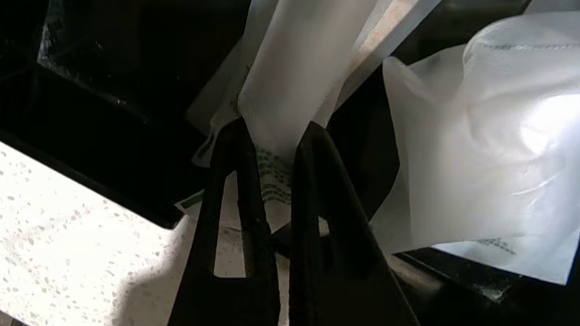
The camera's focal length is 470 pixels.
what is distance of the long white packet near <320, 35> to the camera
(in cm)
12.0 centimetres or so.
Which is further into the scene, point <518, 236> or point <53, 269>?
Point <53, 269> lies farther out.
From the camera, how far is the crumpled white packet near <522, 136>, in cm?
It's about 12.0 centimetres away.
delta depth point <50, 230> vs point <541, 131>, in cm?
by 10.3 centimetres
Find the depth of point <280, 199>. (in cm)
13.5 centimetres, roughly.
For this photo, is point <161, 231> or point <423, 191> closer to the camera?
I'd say point <423, 191>.
